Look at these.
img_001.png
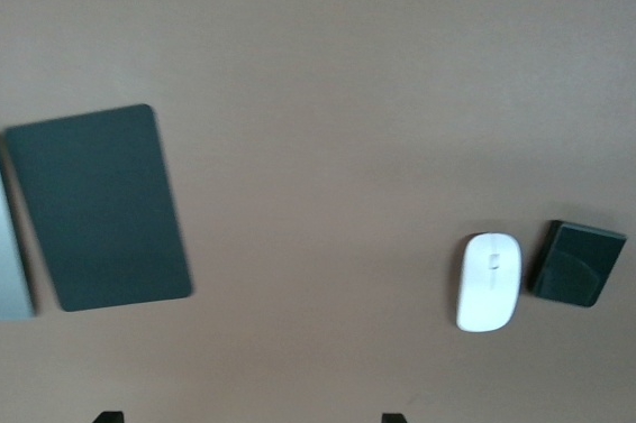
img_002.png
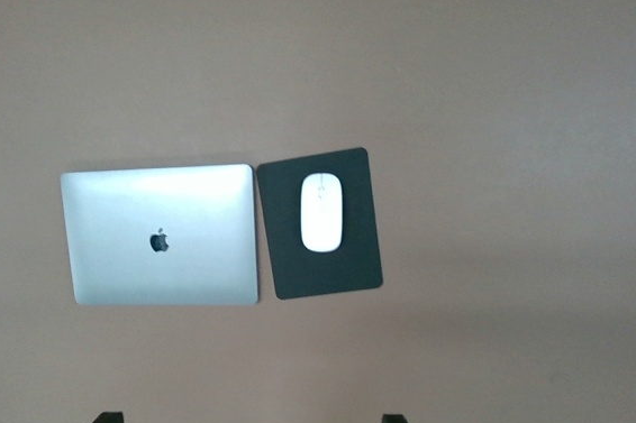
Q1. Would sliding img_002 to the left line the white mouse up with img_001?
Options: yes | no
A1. no

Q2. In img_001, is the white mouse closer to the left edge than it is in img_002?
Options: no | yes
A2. no

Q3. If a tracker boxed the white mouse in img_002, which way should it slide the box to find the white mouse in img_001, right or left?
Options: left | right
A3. right

